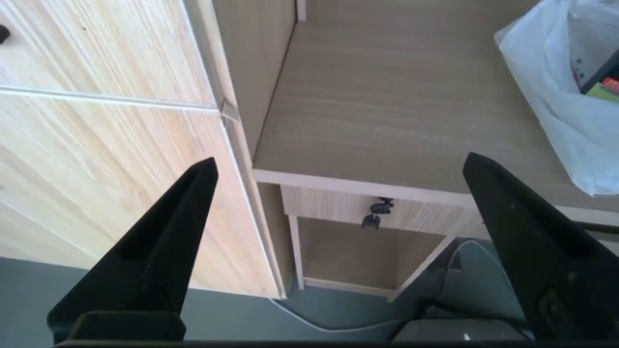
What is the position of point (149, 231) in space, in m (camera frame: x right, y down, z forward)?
(-0.046, 0.014, 0.089)

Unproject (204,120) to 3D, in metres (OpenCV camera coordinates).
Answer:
(-0.092, -0.053, 0.274)

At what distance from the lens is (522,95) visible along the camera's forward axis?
42.3 cm

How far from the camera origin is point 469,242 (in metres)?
0.976

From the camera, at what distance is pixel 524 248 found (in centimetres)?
9.1

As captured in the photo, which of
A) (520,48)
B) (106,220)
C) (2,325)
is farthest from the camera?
(2,325)

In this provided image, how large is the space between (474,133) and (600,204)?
0.475 ft

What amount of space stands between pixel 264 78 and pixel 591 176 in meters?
0.354

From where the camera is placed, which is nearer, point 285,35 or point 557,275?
point 557,275

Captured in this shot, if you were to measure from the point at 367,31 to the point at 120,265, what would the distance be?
51.2cm

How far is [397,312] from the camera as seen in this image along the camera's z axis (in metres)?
0.862

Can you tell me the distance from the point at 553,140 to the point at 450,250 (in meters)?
0.691

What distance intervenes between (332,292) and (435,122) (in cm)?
63.8

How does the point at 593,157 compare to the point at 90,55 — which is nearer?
the point at 90,55

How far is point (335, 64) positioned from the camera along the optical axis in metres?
0.451

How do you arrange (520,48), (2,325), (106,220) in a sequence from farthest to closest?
(2,325) → (106,220) → (520,48)

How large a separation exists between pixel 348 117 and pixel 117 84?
0.248 meters

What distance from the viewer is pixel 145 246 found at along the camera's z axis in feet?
0.287

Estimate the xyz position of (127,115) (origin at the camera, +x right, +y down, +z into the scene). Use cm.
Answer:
(-16.4, -5.9, 27.9)

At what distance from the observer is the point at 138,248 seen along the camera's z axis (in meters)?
0.086

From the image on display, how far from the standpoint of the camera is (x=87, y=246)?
2.079 ft

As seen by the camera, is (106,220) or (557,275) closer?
(557,275)

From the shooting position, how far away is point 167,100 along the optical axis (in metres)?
0.257
